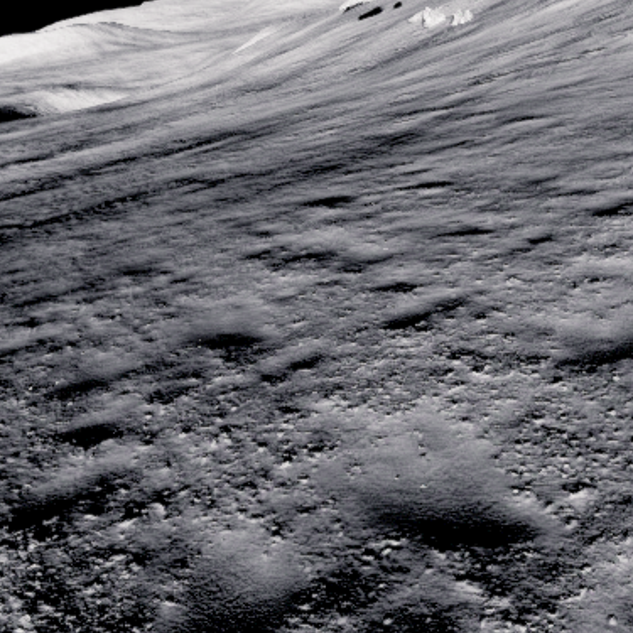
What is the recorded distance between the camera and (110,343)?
7737 mm

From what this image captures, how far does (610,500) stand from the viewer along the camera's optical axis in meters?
3.61

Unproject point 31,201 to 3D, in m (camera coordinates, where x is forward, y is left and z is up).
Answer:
(23.59, 11.37, 4.58)

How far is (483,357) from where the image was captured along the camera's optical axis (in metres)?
5.47

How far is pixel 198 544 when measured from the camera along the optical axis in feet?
13.5

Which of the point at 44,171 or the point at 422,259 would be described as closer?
the point at 422,259

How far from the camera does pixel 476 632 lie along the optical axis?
302 cm

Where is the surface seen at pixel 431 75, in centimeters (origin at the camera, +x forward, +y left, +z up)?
(2613, -564, 1159)

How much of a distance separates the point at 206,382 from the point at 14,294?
21.1ft

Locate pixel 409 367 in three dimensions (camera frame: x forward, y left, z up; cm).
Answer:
(558, -99, -54)

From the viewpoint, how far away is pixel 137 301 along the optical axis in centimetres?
898

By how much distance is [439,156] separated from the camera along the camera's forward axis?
1296 centimetres

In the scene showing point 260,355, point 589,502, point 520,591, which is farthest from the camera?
point 260,355

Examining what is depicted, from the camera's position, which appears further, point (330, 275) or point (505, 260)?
point (330, 275)

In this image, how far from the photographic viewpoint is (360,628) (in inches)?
127

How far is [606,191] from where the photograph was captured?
871 centimetres

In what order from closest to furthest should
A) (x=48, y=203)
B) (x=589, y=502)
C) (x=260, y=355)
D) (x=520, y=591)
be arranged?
1. (x=520, y=591)
2. (x=589, y=502)
3. (x=260, y=355)
4. (x=48, y=203)

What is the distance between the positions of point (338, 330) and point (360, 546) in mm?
3217

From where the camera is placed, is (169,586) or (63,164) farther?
(63,164)

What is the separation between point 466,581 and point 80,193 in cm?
2243

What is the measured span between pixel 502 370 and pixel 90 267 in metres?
8.91

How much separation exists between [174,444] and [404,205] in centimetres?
693

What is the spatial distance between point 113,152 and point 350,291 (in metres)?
33.7
